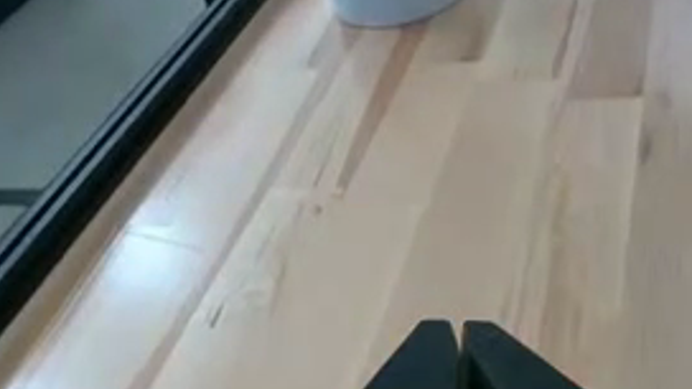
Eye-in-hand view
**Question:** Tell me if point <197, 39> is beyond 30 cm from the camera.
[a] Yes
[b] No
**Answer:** [a] Yes

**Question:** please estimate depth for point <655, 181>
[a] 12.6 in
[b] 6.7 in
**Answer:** [a] 12.6 in

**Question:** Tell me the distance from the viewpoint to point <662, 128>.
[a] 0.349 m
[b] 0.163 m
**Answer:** [a] 0.349 m

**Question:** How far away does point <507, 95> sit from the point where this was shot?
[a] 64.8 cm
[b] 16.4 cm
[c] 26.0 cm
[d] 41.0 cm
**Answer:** [d] 41.0 cm

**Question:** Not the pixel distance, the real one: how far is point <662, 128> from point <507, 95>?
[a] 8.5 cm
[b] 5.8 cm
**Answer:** [a] 8.5 cm

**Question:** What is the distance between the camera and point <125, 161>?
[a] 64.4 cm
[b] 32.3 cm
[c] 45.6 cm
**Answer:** [c] 45.6 cm

